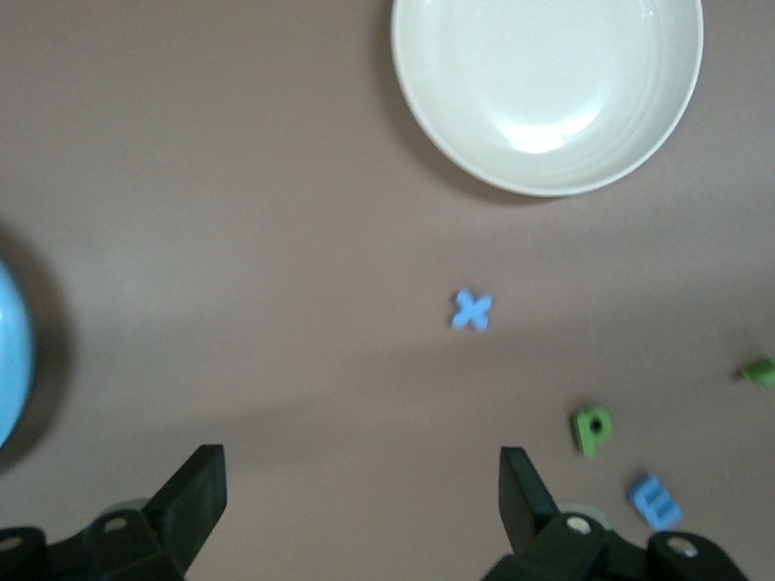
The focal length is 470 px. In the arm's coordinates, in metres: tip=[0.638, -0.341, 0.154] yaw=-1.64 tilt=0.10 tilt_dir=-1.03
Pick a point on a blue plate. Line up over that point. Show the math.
Blue plate: at (17, 357)
Spot straight below the gripper: (358, 379)
Gap right in the picture ≈ -0.208 m
Gap up in the picture ≈ 0.026 m
Picture right, in the arm's axes = (cos(yaw), sin(yaw)) = (cos(-1.64), sin(-1.64)) = (-0.069, -0.998)
Picture up, in the arm's axes = (-sin(yaw), cos(yaw)) = (0.998, -0.069)
Move = gap right × picture right + gap up × picture up = -0.208 × (-0.069, -0.998) + 0.026 × (0.998, -0.069) = (0.040, 0.206) m
Target = tip + move = (0.638, -0.341) + (0.040, 0.206) = (0.678, -0.135) m
Distance to move = √(0.040² + 0.206²) = 0.210 m
Already lined up (within 0.02 m)? 0.210 ≥ 0.02, so no
